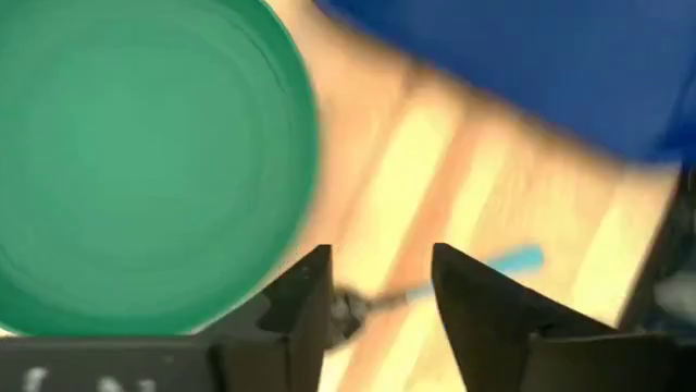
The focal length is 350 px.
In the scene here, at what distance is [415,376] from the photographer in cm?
26.0

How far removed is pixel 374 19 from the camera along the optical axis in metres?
0.256

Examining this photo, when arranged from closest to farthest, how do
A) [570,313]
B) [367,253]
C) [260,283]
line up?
[570,313] < [260,283] < [367,253]

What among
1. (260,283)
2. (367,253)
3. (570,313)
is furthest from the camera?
(367,253)

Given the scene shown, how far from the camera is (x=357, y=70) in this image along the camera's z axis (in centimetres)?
25.5

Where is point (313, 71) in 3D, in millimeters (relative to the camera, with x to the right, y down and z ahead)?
(-27, -92, 253)

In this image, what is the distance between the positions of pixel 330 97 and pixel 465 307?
0.204m

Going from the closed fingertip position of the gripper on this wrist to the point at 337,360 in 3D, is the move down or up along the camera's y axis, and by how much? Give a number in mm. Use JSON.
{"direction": "down", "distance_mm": 99}

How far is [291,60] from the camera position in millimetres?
226

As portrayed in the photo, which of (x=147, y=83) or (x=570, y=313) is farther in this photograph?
(x=147, y=83)

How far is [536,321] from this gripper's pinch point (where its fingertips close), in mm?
54

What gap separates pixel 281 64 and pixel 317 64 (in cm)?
3.0

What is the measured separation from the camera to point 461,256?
0.302 ft

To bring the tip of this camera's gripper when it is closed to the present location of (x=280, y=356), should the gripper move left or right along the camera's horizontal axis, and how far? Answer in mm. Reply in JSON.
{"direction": "left", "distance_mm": 21}

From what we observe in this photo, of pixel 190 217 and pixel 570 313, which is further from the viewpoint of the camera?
pixel 190 217

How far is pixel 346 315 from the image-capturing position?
0.245m

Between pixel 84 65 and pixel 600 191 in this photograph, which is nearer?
pixel 84 65

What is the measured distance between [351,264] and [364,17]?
179 millimetres

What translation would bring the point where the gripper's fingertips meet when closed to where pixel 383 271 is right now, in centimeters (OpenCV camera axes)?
(1.4, 3.4, 14.8)

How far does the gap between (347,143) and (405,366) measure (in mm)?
170

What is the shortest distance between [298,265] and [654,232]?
1.037ft

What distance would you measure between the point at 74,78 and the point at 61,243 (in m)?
0.112

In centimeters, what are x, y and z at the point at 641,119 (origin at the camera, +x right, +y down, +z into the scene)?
(22.7, -6.2, 27.1)

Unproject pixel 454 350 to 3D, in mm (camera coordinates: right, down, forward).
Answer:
(26, 38, 89)

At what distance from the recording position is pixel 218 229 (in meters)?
0.242

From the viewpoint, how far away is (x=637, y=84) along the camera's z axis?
0.272 metres

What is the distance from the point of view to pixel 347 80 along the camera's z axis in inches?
10.04
